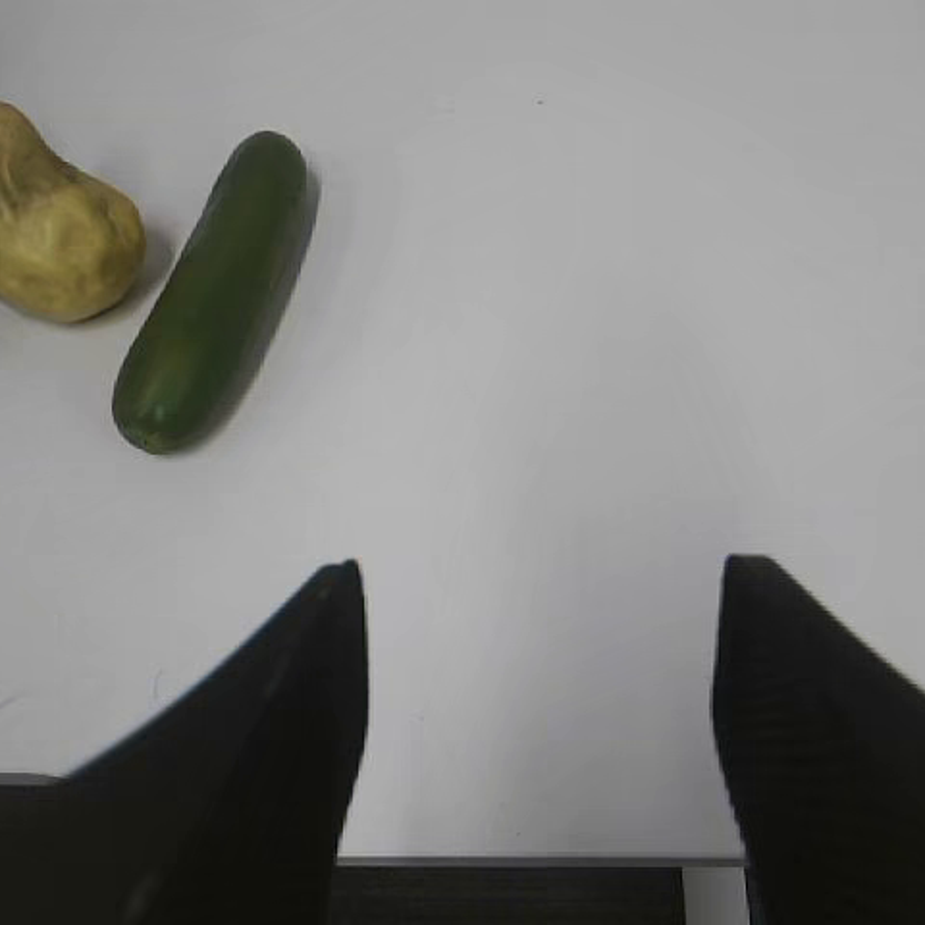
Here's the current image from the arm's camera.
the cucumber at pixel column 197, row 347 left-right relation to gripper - Left
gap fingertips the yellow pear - 35.1 centimetres
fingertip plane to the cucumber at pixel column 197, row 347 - 26.1 centimetres
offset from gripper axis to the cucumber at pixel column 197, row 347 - 13.3 centimetres left, then 5.4 centimetres down
